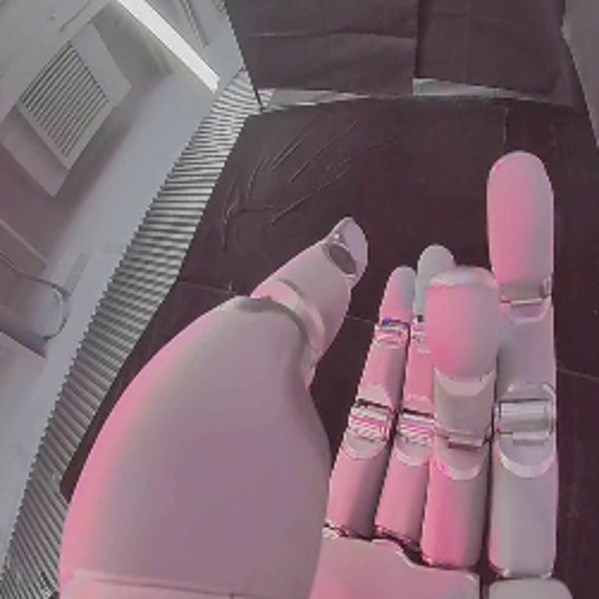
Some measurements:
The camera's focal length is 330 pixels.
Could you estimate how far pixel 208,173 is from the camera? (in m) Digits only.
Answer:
1.42
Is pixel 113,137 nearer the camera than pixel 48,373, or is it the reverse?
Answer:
pixel 48,373
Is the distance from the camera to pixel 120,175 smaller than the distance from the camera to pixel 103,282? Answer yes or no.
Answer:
No
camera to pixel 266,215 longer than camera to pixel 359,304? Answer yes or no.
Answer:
Yes
